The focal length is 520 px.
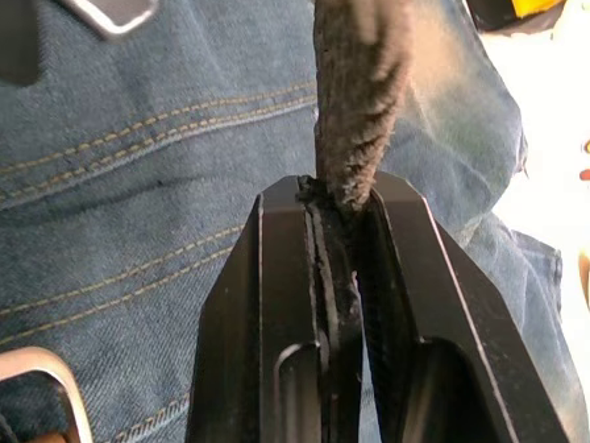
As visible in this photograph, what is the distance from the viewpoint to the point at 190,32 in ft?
0.62

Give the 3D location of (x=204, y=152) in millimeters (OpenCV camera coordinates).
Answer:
(-32, -25, 183)

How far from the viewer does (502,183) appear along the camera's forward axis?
0.33 meters

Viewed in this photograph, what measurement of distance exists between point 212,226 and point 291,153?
2.26 inches

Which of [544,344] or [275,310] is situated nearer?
[275,310]

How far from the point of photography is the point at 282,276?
66 mm

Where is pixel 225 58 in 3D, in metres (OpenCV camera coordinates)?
(-0.027, -0.064, 0.200)

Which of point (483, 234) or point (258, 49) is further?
point (483, 234)

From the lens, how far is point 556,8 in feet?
1.38

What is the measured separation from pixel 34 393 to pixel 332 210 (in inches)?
3.71

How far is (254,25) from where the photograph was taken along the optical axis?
0.709 ft

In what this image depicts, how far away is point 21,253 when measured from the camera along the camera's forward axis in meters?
0.13

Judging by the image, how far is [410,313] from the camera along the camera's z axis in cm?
6.3

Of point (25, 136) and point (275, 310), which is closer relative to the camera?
point (275, 310)

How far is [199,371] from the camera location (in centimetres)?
6.1

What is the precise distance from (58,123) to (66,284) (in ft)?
0.15

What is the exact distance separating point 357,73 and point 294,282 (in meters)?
0.03
